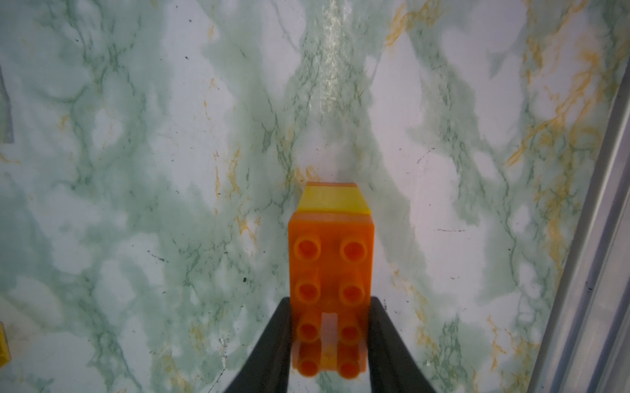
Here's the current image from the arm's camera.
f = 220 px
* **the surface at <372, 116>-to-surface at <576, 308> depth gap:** 30 millimetres
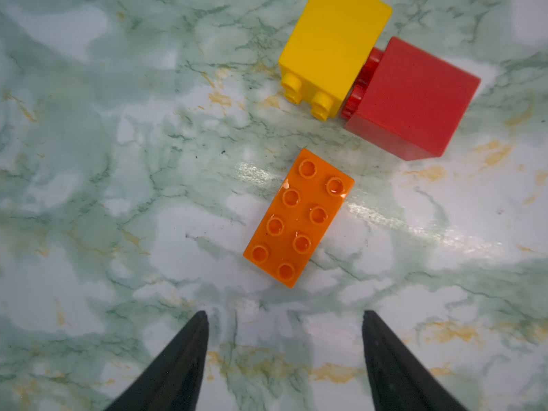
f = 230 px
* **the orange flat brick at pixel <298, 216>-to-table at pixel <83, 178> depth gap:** 23 millimetres
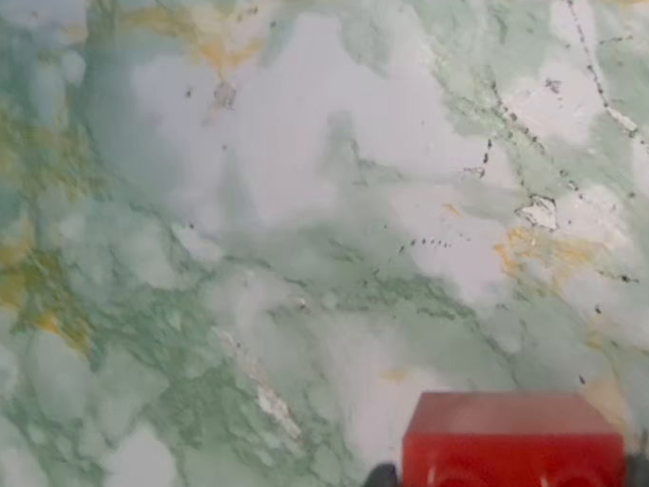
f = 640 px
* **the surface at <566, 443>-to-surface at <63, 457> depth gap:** 176 millimetres
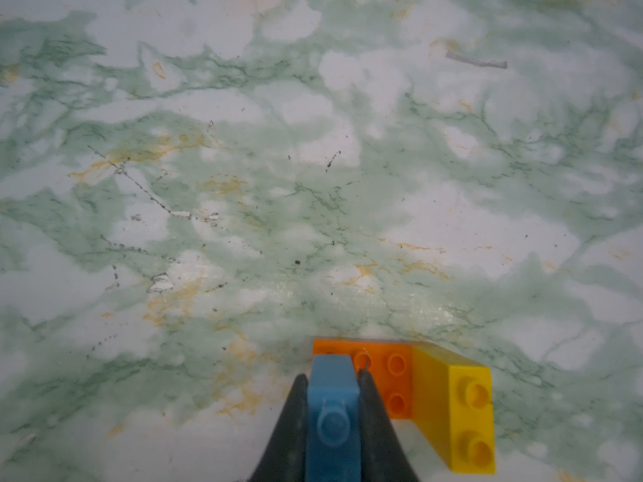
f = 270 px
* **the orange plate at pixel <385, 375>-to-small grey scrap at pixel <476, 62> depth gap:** 48 millimetres
